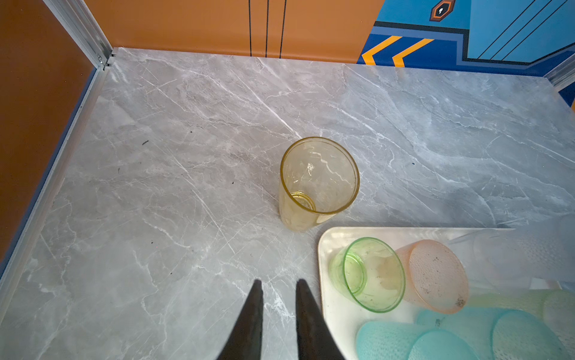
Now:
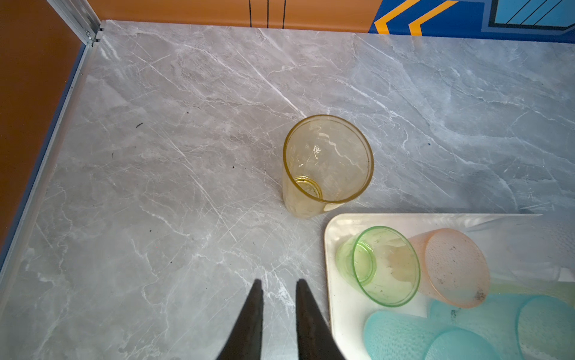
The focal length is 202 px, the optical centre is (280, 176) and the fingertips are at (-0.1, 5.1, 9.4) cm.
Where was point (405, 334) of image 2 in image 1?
[392, 337]
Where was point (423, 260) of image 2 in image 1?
[407, 269]
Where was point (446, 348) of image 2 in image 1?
[427, 346]
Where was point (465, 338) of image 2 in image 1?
[444, 338]
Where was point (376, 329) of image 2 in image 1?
[367, 337]
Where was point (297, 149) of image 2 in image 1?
[292, 167]
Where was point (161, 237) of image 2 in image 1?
[162, 249]
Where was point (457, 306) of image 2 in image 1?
[440, 313]
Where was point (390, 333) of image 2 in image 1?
[379, 338]
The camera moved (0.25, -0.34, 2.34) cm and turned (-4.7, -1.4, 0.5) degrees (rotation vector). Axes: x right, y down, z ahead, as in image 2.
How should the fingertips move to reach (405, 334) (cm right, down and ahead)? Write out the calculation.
Same point in image 1: (392, 337)
Lens distortion: small
With the camera's turn undone = (392, 337) rotated by (4.7, 1.4, -0.5) degrees = (393, 312)
Disparity in y = 312 - 334 = -22 px
Pixels from centre = 312 - 176 = 136 px
Depth = (focal length · move down - pixels from centre · move ahead) / disparity = (202 · (-0.34) - 136 · 2.34) / (-22) = (-68.68 - 318.24) / (-22) = -386.92 / (-22) = 17.6 cm
Right of the camera ≈ 10.9 cm
Down from the camera ≈ 12.9 cm
From the fingertips = (right, down, depth) - fingertips = (10.9, 12.9, 17.6) - (-0.1, 5.1, 9.4) = (11.0, 7.8, 8.2) cm
Between the fingers? no
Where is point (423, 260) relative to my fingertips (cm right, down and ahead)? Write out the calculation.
Same point in image 1: (407, 269)
Lens distortion: small, but non-square pixels can throw off triangulation
Depth ≈ 21.5 cm
Right of the camera ≈ 15.3 cm
Down from the camera ≈ 8.4 cm
From the fingertips = (right, down, depth) - fingertips = (15.3, 8.4, 21.5) - (-0.1, 5.1, 9.4) = (15.4, 3.3, 12.1) cm
Between the fingers? no
